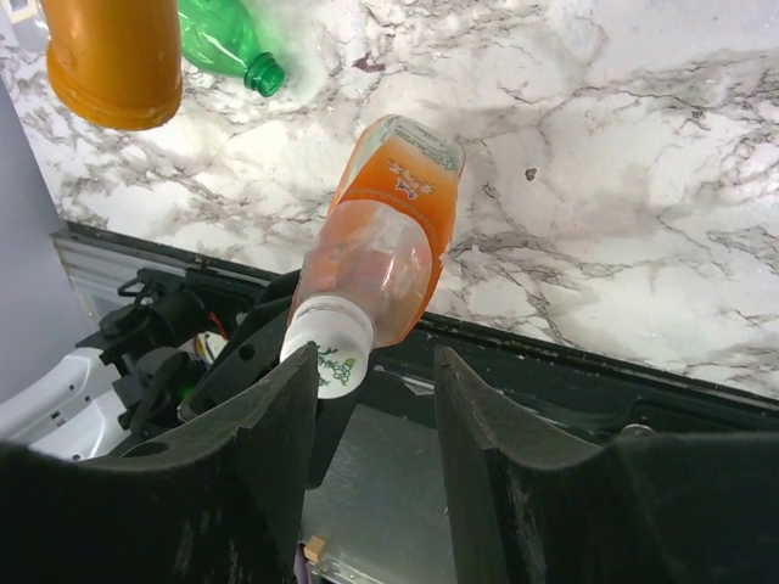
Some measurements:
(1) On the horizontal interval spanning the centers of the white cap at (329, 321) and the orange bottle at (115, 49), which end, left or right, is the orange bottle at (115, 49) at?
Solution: left
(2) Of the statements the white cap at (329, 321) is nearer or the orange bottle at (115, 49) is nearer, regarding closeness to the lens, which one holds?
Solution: the orange bottle is nearer
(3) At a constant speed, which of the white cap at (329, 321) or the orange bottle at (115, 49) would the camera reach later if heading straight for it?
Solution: the white cap
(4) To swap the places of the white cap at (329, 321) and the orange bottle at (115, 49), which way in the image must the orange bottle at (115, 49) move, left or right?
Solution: right
